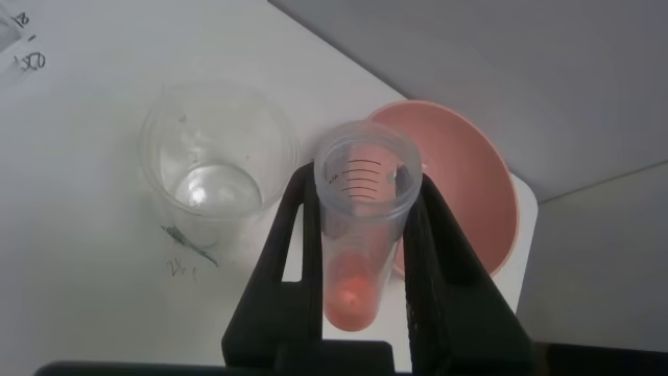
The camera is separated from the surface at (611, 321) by 54.8 centimeters.
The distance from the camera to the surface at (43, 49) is 26.3 centimeters.
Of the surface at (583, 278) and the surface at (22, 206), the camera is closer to the surface at (22, 206).
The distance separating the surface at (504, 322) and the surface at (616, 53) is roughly 28.2 centimeters.
